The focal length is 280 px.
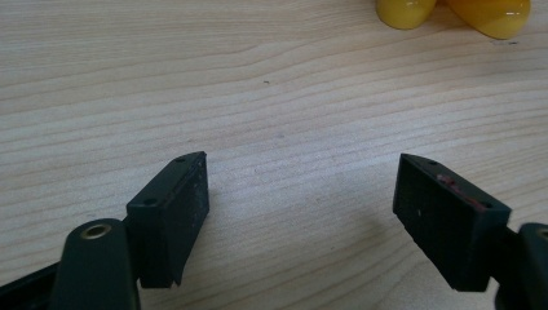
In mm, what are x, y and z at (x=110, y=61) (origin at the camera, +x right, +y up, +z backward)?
(-78, 45, -133)

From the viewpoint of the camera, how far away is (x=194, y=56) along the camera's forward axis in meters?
0.14

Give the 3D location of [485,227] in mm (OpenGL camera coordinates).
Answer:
(48, -17, -63)

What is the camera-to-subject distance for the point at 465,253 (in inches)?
2.62

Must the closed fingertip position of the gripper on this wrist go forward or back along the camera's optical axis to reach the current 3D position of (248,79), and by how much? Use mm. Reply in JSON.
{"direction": "forward", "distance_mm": 23}

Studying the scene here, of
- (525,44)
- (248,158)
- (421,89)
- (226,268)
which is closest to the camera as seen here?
(226,268)

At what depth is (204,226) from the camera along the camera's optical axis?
0.334 feet

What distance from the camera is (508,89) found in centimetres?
15.0

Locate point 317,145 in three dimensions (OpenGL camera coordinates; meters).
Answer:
(0.019, 0.004, -0.122)

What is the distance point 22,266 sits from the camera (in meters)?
0.09

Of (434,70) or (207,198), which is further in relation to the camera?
(434,70)

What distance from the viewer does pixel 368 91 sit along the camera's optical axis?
5.51 inches

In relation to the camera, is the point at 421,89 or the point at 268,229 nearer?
the point at 268,229

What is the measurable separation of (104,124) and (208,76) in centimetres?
5.0

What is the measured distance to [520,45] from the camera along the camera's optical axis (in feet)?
0.55

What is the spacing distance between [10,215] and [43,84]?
5.9 centimetres

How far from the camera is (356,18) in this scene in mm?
166

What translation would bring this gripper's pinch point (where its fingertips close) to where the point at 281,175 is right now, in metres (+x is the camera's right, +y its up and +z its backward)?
(-0.007, -0.001, -0.001)

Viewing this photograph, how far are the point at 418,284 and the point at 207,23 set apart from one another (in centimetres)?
15.5

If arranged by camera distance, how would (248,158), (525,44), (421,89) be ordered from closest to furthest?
(248,158), (421,89), (525,44)

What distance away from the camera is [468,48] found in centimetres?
16.3

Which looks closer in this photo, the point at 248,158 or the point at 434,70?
the point at 248,158

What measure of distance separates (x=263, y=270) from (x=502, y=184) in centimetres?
11.0

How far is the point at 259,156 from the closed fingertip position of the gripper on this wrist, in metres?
0.02

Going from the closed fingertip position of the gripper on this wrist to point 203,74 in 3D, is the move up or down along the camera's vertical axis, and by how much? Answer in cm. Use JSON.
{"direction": "up", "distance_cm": 4.6}

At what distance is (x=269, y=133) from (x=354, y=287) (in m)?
0.07

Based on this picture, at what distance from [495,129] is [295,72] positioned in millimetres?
102
